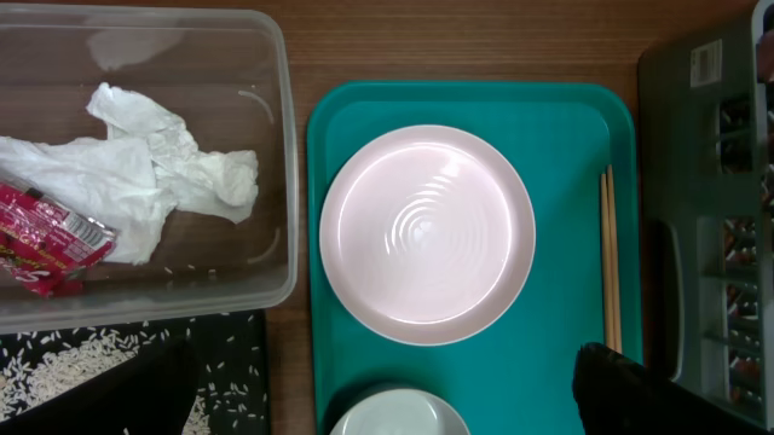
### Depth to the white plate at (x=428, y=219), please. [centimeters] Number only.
34.8

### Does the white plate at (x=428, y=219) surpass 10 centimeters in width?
yes

